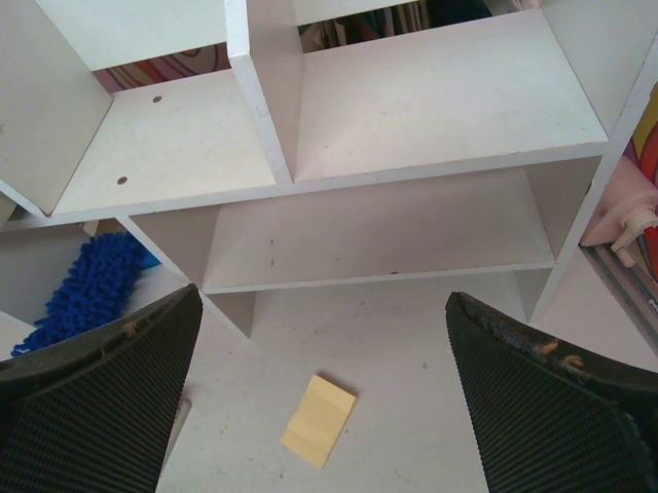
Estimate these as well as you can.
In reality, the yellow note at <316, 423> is 5.0 centimeters wide.
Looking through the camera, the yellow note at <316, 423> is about 41.1 centimeters away.
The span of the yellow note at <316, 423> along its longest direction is 7.5 centimeters.
